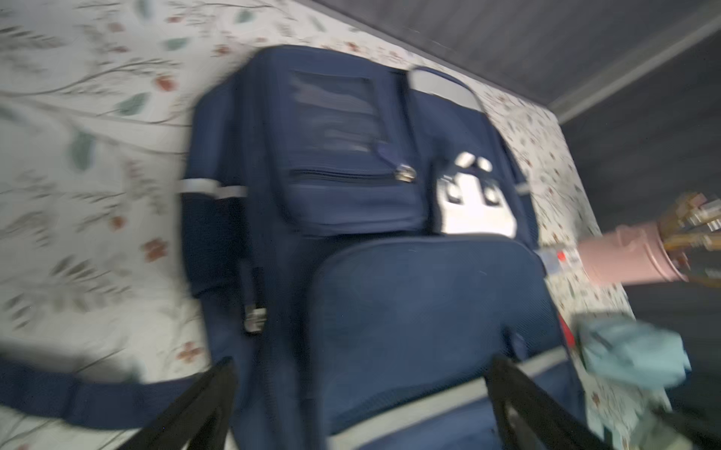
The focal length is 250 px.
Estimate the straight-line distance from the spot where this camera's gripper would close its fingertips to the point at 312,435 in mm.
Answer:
71

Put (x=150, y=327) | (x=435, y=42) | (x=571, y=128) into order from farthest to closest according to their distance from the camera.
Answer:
(x=571, y=128), (x=435, y=42), (x=150, y=327)

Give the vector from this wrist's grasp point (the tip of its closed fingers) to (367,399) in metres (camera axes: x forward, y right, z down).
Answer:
(0.053, 0.005, 0.044)

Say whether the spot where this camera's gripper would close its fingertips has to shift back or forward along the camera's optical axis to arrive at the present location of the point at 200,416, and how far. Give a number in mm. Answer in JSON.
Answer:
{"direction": "back", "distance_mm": 20}

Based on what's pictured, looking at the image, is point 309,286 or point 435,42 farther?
point 435,42

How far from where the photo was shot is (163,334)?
0.609ft

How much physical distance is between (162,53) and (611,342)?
680mm

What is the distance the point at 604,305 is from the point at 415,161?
541mm

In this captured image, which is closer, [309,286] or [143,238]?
[309,286]

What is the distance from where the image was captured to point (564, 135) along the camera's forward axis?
2.320 feet

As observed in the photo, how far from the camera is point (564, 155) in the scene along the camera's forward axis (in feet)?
2.04

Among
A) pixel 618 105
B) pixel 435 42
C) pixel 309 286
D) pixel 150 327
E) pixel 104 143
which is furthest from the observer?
pixel 618 105

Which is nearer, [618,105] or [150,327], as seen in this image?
[150,327]

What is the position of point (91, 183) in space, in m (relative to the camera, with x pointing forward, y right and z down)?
(0.192, -0.205, -0.030)

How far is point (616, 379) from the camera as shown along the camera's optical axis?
1.310 ft

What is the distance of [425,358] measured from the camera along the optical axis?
0.17 meters

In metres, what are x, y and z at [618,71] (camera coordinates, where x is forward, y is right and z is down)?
(0.594, 0.608, -0.339)

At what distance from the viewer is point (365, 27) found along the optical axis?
41.4 cm

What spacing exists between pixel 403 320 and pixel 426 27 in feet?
1.64

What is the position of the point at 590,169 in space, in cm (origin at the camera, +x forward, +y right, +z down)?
(65.4, 59.6, -13.4)

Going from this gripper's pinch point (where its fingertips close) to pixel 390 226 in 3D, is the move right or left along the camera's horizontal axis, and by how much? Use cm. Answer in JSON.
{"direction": "right", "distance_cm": 2.4}

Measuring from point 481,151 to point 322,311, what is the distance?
247mm

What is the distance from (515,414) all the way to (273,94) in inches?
8.79

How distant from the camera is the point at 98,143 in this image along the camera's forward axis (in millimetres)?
201

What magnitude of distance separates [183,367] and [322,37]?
0.39m

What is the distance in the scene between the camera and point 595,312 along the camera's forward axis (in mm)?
473

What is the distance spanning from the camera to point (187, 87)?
24.8cm
